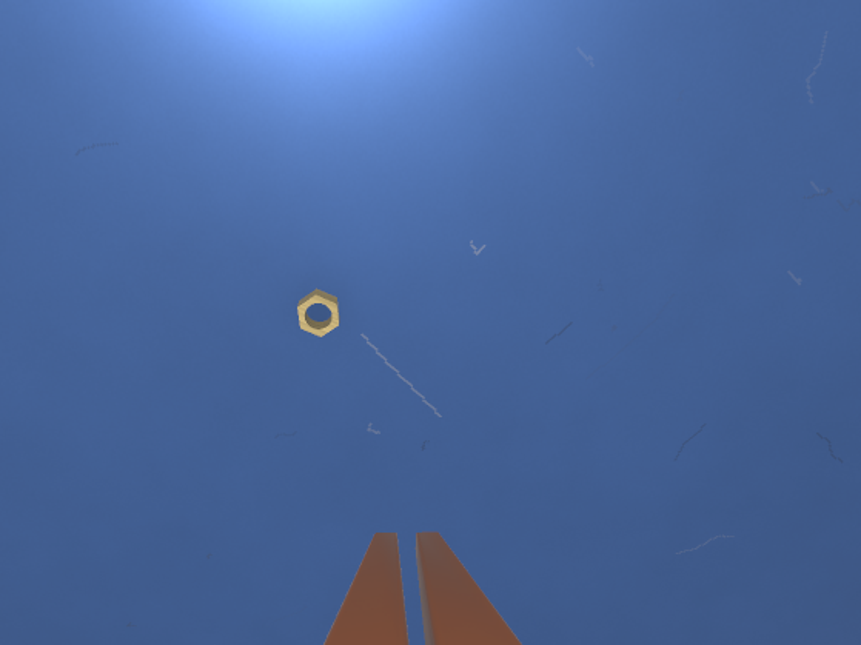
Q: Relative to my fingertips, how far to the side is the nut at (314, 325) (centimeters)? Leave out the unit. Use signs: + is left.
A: 2.1
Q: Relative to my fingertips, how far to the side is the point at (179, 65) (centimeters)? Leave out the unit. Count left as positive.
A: 4.8
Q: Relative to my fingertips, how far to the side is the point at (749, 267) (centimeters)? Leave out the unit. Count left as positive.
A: -8.7
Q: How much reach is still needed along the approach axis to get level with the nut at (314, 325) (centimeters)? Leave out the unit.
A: 3.4
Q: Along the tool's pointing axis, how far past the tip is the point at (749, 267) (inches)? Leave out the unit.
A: 1.5
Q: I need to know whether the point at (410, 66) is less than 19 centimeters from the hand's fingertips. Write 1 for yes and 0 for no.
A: 1
